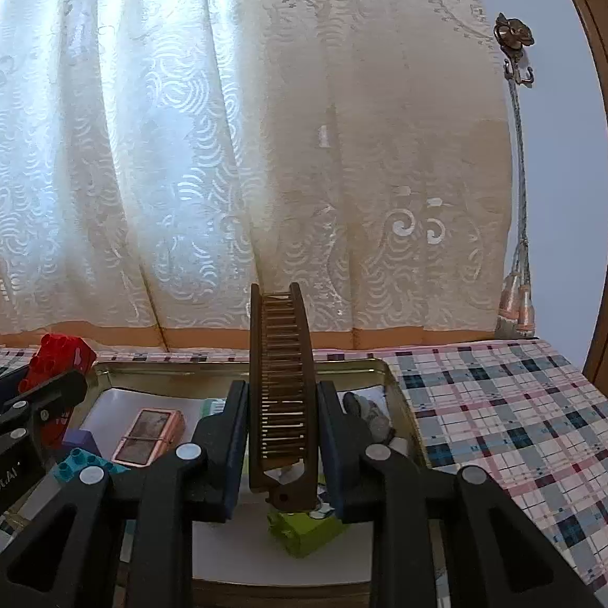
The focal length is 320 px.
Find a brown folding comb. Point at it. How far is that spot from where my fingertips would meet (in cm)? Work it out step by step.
Where the fingertips would meet: pixel (282, 395), depth ~ 12.9 cm
Brown folding comb: pixel (282, 380), depth ~ 11.7 cm
Ahead = object depth - fingertip depth = 11.7 - 12.9 = -1.2 cm
Right of the fingertips ~ 0.0 cm
Down from the fingertips ~ -1.0 cm
Total distance = sqrt(ahead**2 + right**2 + down**2) = sqrt((-1.2)**2 + 0.0**2 + (-1.0)**2) = 1.6 cm
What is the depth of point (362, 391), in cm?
28.2
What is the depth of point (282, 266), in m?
0.365
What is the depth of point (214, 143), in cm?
30.1
